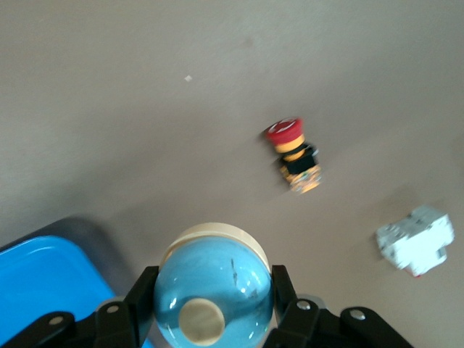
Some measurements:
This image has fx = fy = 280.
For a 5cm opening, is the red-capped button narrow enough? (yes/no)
Yes
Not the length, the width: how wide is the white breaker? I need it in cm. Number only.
8.7
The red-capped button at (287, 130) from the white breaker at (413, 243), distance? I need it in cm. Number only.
22.1
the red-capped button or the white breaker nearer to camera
red-capped button
